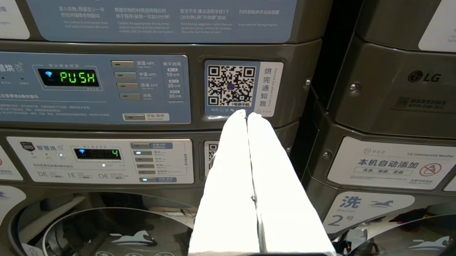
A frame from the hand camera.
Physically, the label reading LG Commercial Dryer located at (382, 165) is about 19.6 cm in length.
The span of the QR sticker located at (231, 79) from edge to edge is 6.1 cm.
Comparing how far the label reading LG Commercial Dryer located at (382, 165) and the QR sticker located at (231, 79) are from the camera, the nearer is the QR sticker.
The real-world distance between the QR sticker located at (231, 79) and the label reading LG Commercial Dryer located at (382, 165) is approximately 30.3 cm.
